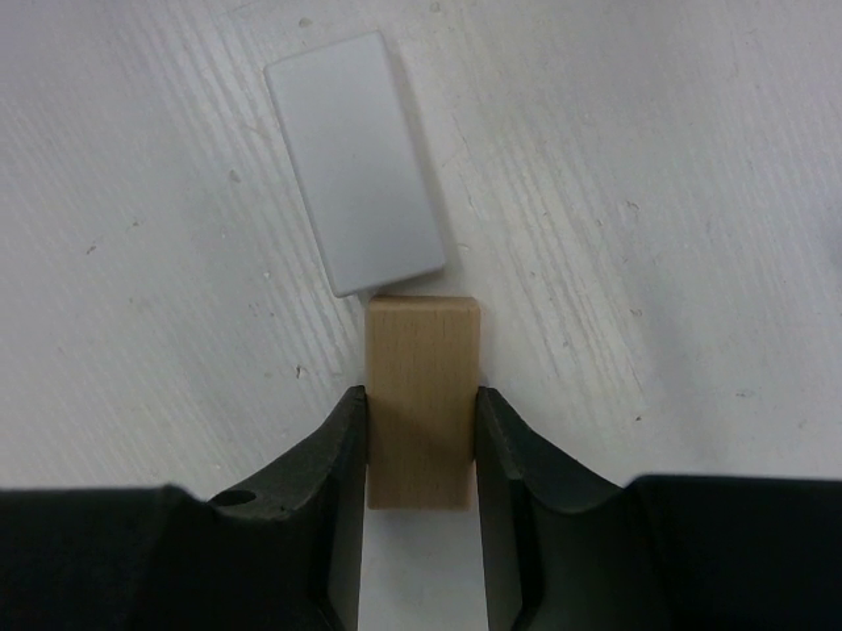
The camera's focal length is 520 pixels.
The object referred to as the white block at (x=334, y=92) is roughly 0.058 meters long.
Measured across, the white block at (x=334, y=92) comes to 0.029 meters.
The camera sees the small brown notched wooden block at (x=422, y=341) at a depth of 0.131 meters.
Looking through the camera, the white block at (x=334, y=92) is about 0.123 meters away.
